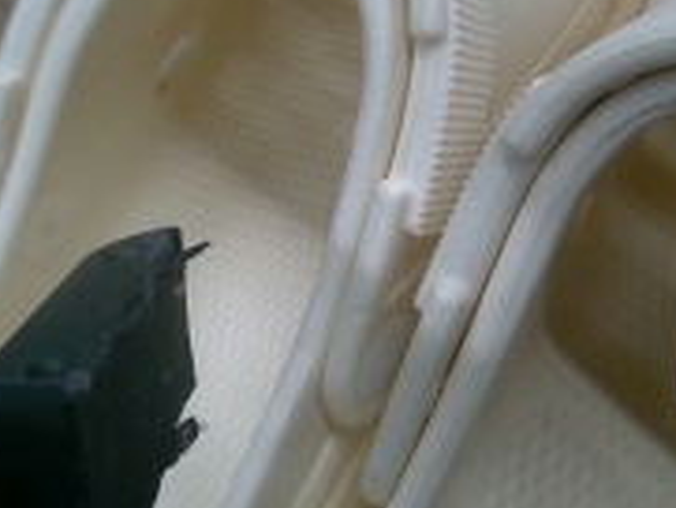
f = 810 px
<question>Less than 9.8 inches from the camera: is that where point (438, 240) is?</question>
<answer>yes</answer>
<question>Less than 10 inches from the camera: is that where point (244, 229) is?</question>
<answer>yes</answer>
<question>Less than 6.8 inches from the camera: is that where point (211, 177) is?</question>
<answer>no</answer>
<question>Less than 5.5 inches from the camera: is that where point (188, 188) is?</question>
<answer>no</answer>
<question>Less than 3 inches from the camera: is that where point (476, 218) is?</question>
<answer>no</answer>
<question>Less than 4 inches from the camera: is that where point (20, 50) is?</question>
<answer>no</answer>
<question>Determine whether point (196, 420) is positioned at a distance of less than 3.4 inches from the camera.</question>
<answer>no</answer>
